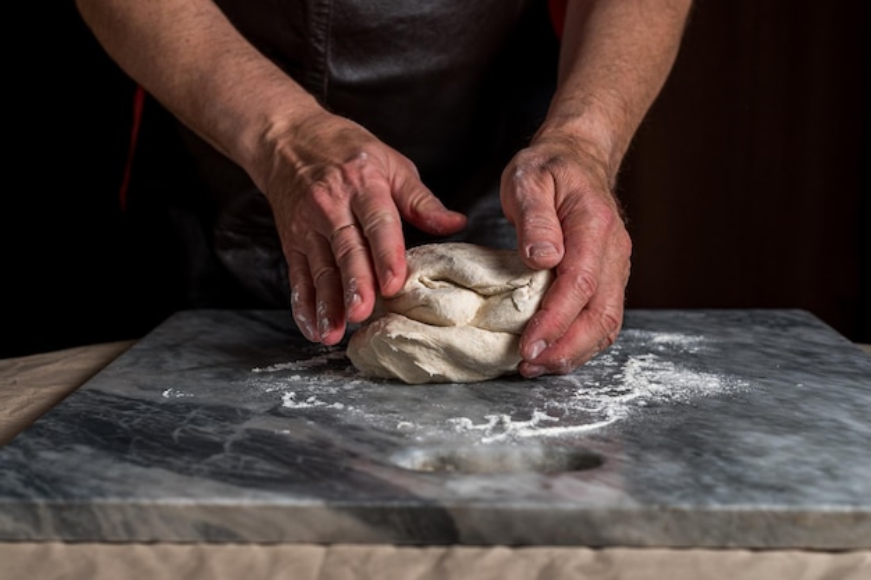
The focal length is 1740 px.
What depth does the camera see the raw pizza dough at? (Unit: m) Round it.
The distance from the camera to the raw pizza dough is 1.3m.
